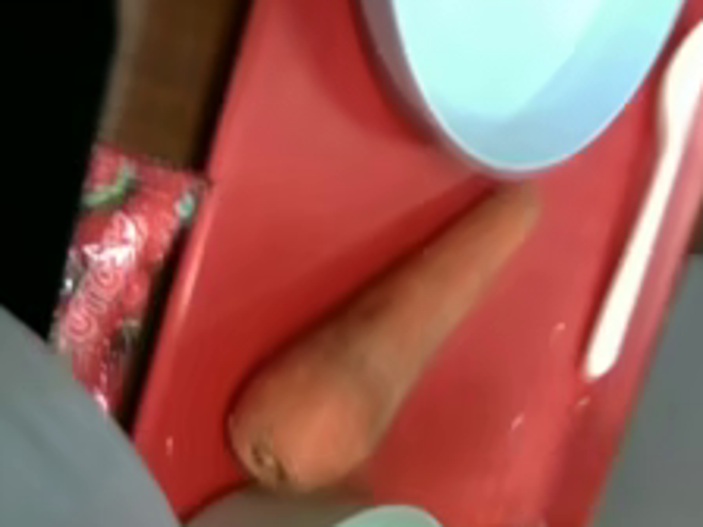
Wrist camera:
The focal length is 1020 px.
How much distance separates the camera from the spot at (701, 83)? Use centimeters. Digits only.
44.5
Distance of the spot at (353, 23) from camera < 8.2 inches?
No.
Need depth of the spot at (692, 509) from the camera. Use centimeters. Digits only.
50.9
